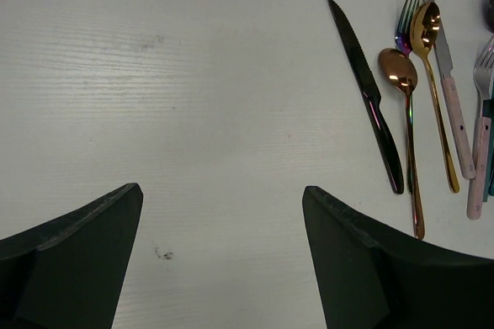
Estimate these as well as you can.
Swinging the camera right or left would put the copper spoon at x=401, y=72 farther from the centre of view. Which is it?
left
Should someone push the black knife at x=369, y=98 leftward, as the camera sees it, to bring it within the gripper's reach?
yes
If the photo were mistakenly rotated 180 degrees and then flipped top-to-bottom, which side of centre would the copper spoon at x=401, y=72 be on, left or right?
left
